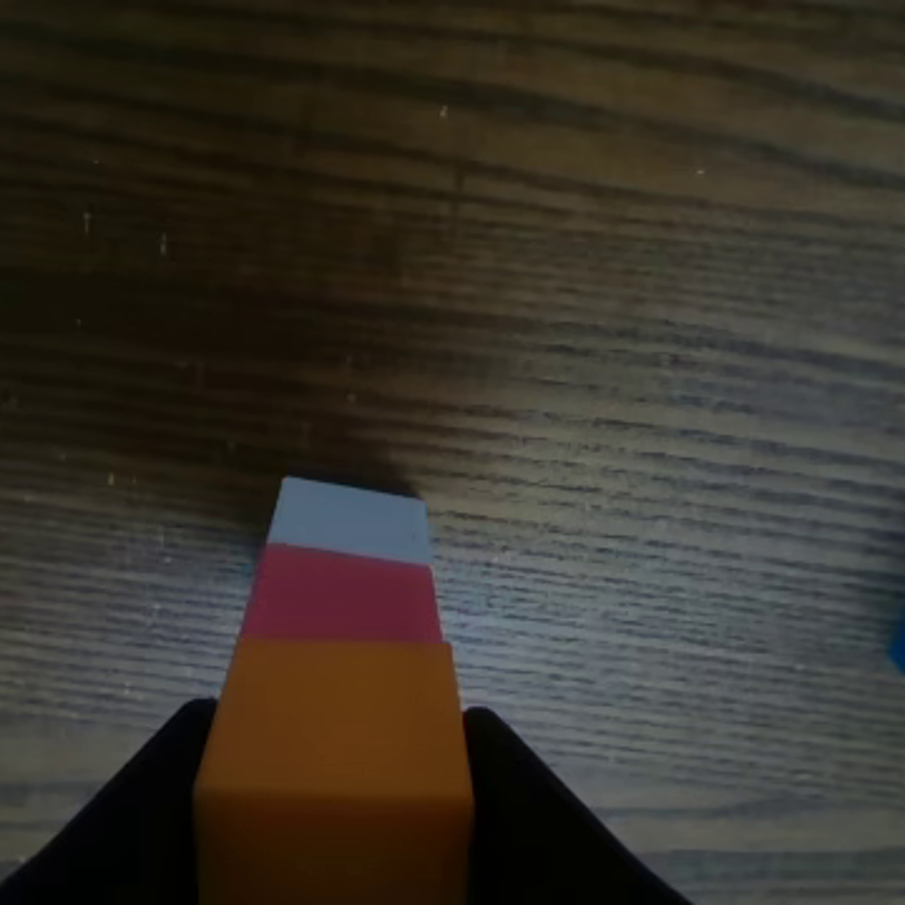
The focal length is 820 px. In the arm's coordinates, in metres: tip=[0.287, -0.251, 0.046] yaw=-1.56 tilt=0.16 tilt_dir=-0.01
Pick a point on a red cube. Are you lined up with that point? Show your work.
Red cube: pixel (345, 597)
Going straight down, the gripper lands at: (333, 754)
Error right in the image ~ 0.001 m
Error up in the image ~ 0.011 m
Image right, in the arm's axes = (cos(yaw), sin(yaw)) = (cos(-1.56), sin(-1.56)) = (0.011, -1.000)
Image up, in the arm's axes = (-sin(yaw), cos(yaw)) = (1.000, 0.011)
Move = error right * image right + error up * image up = 0.001 * (0.011, -1.000) + 0.011 * (1.000, 0.011) = (0.011, -0.001) m
Target = tip + move = (0.287, -0.251) + (0.011, -0.001) = (0.298, -0.252) m
Length of the move = sqrt(0.011**2 + (-0.001)**2) = 0.011 m
Lined up (within 0.02 m)? 0.011 < 0.02, so yes
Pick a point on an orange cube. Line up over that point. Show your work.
Orange cube: pixel (330, 785)
Going straight down, the gripper lands at: (333, 754)
Error right in the image ~ 0.000 m
Error up in the image ~ 0.010 m, after correcting for the viewing angle (in raw pixels, the point is below the landing spot)
Image right, in the arm's axes = (cos(yaw), sin(yaw)) = (cos(-1.56), sin(-1.56)) = (0.011, -1.000)
Image up, in the arm's axes = (-sin(yaw), cos(yaw)) = (1.000, 0.011)
Move = error right * image right + error up * image up = 0.000 * (0.011, -1.000) + 0.010 * (1.000, 0.011) = (0.010, 0.000) m
Target = tip + move = (0.287, -0.251) + (0.010, 0.000) = (0.297, -0.251) m
Length of the move = sqrt(0.010**2 + 0.000**2) = 0.010 m
Lined up already (within 0.02 m)? 0.010 < 0.02, so yes
